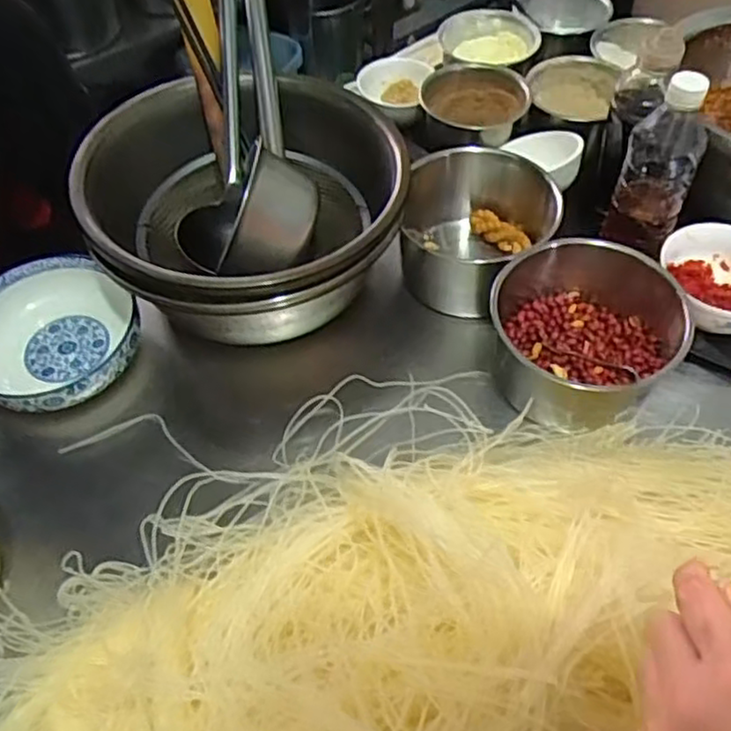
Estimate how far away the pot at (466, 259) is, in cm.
77.3
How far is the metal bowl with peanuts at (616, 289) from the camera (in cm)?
67.1
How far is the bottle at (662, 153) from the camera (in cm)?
69.0
